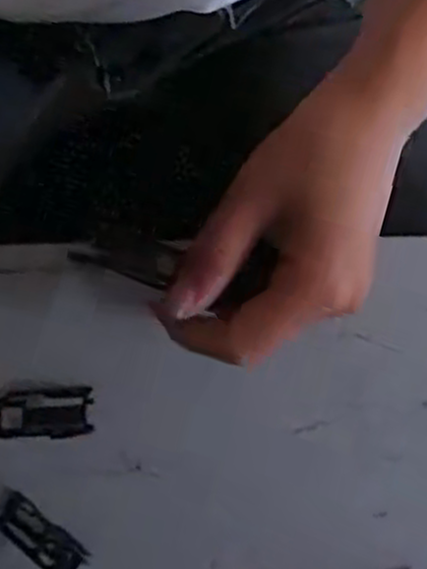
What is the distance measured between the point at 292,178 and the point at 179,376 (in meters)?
0.115

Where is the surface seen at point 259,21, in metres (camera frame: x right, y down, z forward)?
(0.028, -0.161, 0.460)

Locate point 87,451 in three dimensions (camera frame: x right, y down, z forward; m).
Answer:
(-0.055, 0.070, 0.356)

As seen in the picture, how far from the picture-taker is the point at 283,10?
45.9 cm

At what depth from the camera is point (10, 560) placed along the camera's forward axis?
0.349m

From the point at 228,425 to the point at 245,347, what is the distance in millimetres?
80

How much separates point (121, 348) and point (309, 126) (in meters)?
0.136

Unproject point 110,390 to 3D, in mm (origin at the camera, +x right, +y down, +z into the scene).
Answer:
(-46, 45, 359)

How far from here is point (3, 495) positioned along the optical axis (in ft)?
1.152

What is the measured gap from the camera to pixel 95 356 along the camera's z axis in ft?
1.180

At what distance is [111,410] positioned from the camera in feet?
1.176

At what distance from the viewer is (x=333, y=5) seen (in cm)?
45.9

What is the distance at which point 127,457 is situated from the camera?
35.8cm

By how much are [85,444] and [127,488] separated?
2.6 cm

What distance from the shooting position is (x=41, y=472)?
1.160ft

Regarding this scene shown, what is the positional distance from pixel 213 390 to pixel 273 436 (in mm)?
33

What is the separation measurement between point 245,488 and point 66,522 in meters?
0.077

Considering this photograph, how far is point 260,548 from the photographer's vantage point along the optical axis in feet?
1.165

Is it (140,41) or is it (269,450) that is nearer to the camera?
(269,450)
